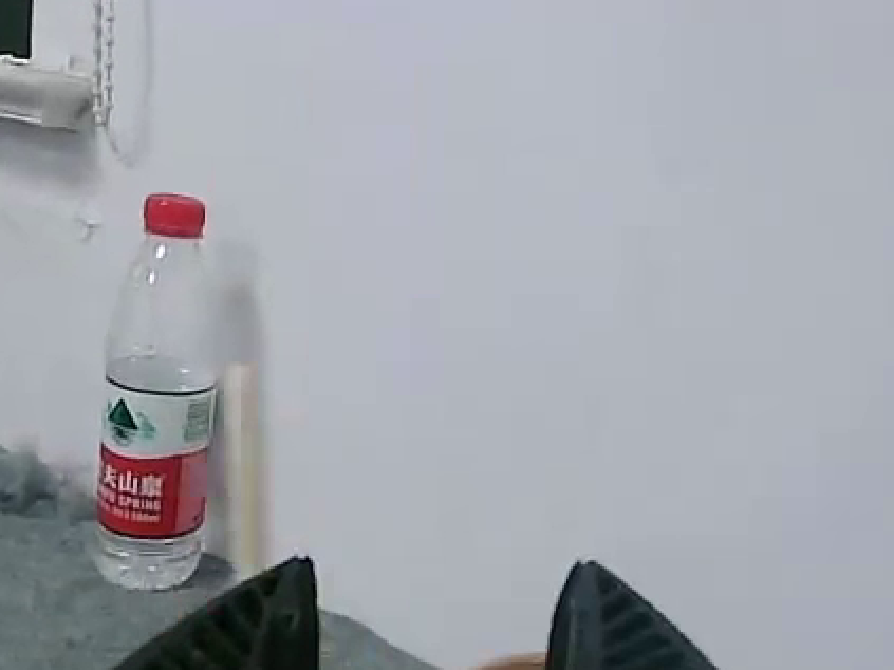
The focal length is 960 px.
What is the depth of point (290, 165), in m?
0.560
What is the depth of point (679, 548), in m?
0.476
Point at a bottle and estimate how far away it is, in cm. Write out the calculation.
Position in the image: (155, 406)
Edge pixels: (146, 590), (176, 194)
Size in pixels = √((176 − 146)² + (590 − 194)²) = 397 px
Physical size ≈ 23.3 cm
Depth = focal length × physical size ÷ size in pixels = 960 × 23.3 ÷ 397 = 56.3 cm
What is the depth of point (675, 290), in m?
0.456
